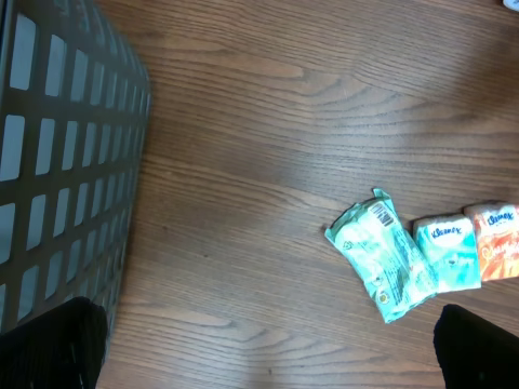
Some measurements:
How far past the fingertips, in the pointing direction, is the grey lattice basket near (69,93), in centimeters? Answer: 10.5
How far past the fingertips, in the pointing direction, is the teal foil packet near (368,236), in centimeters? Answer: 23.3
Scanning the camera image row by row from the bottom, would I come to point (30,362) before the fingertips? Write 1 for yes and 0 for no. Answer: 1
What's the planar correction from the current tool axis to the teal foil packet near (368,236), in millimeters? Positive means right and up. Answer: [+102, -122]
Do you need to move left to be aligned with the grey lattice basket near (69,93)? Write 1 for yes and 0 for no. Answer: 1
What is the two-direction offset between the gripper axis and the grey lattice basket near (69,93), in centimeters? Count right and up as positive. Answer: [-9.7, +4.2]
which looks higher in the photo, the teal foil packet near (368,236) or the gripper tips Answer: the teal foil packet near (368,236)
